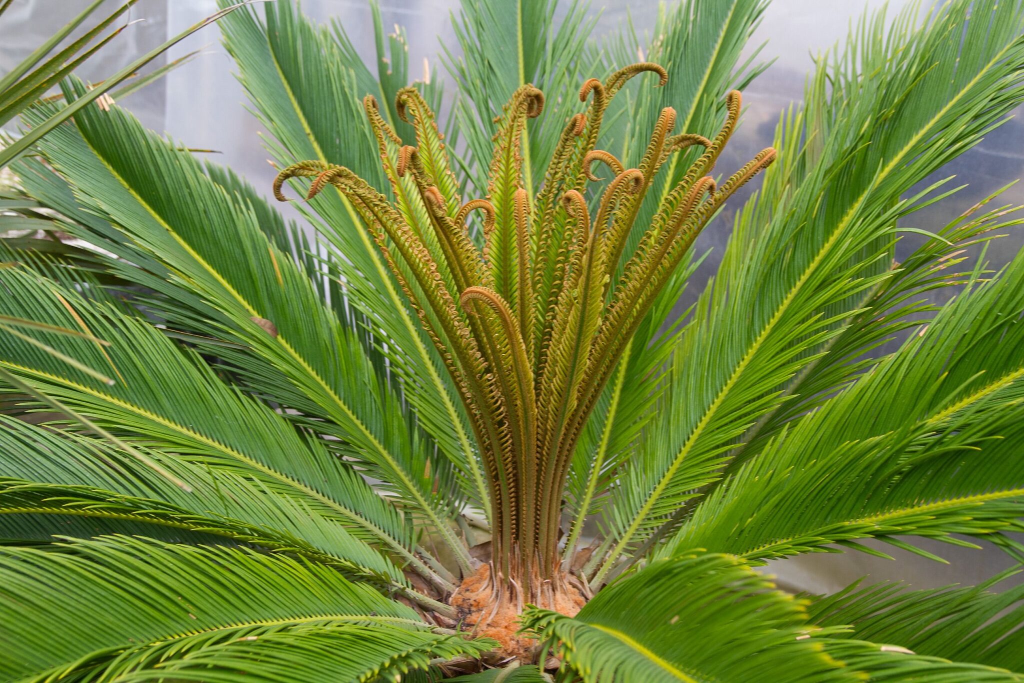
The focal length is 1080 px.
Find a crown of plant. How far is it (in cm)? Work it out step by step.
Position in the image: (531, 279)
Endpoints: (507, 575), (540, 91)
Span in pixels = sqrt((540 - 507)^2 + (575 - 91)^2) = 485 px
Actual span: about 55.1 cm
Distance from the camera = focal length * actual span / span in pixels = 1080 * 55.1 / 485 = 122.7 cm
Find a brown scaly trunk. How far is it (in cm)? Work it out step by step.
Position in the image: (510, 598)
Endpoints: (457, 613), (584, 585)
Span in pixels = sqrt((584 - 457)^2 + (613 - 585)^2) = 130 px
Actual span: about 15.6 cm
Distance from the camera = focal length * actual span / span in pixels = 1080 * 15.6 / 130 = 129.6 cm
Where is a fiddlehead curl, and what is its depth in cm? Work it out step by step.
Position in the image: (633, 72)
Endpoints: (604, 83), (664, 69)
Span in pixels = sqrt((664 - 604)^2 + (83 - 69)^2) = 62 px
Actual span: about 6.9 cm
Distance from the camera = focal length * actual span / span in pixels = 1080 * 6.9 / 62 = 120.2 cm
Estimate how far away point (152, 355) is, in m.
1.31
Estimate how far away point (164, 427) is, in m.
1.30
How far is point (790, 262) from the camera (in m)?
1.32
